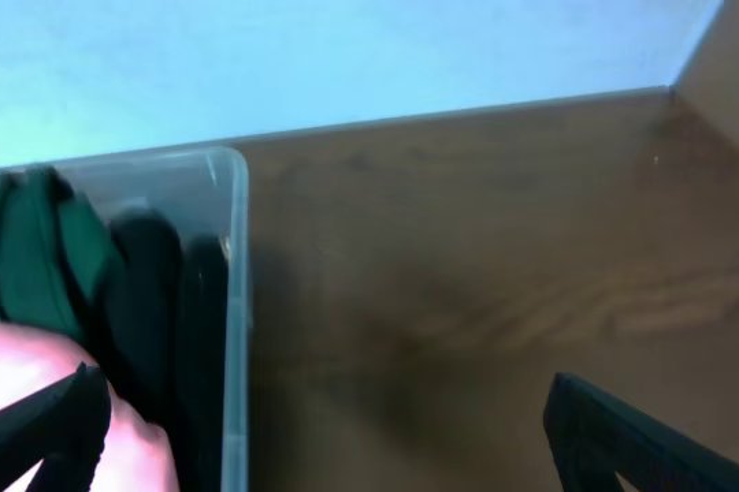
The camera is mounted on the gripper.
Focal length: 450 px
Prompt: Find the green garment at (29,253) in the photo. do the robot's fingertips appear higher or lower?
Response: The robot's fingertips are lower in the photo.

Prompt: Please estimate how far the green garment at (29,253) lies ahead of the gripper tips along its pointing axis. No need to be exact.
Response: About 17 centimetres.

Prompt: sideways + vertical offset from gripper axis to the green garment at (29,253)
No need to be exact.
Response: Move 18 centimetres left and 4 centimetres down.

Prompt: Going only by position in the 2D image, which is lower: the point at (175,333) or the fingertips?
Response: The fingertips are lower in the 2D image.

